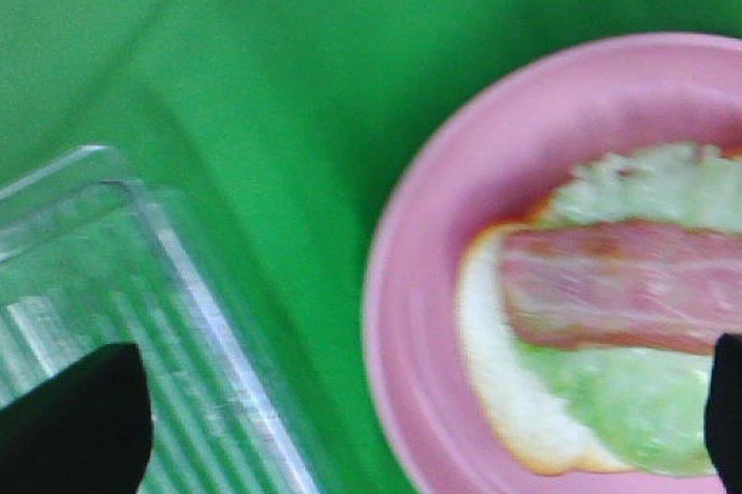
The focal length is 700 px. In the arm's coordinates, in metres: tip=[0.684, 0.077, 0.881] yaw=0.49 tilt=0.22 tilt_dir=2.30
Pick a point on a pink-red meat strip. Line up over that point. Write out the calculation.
Pink-red meat strip: at (655, 284)
Spot straight below the gripper: (439, 232)
Gap right in the image ≈ 0.073 m
Gap up in the image ≈ -0.013 m
Image right, in the arm's axes = (cos(yaw), sin(yaw)) = (cos(0.49), sin(0.49)) = (0.882, 0.471)
Image up, in the arm's axes = (-sin(yaw), cos(yaw)) = (-0.471, 0.882)
Move = gap right × image right + gap up × image up = 0.073 × (0.882, 0.471) + (-0.013) × (-0.471, 0.882) = (0.071, 0.023) m
New position = tip + move = (0.684, 0.077) + (0.071, 0.023) = (0.755, 0.100) m
Length of the move = √(0.071² + 0.023²) = 0.075 m
Lined up before the move (within 0.02 m)? 0.075 ≥ 0.02, so no
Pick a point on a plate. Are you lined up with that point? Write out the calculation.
Plate: at (621, 94)
Spot straight below the gripper: (439, 232)
Gap right in the image ≈ 0.062 m
Gap up in the image ≈ 0.051 m
Image right, in the arm's axes = (cos(yaw), sin(yaw)) = (cos(0.49), sin(0.49)) = (0.882, 0.471)
Image up, in the arm's axes = (-sin(yaw), cos(yaw)) = (-0.471, 0.882)
Move = gap right × image right + gap up × image up = 0.062 × (0.882, 0.471) + 0.051 × (-0.471, 0.882) = (0.031, 0.074) m
New position = tip + move = (0.684, 0.077) + (0.031, 0.074) = (0.715, 0.151) m
Length of the move = √(0.031² + 0.074²) = 0.080 m
Lined up (within 0.02 m)? 0.080 ≥ 0.02, so no
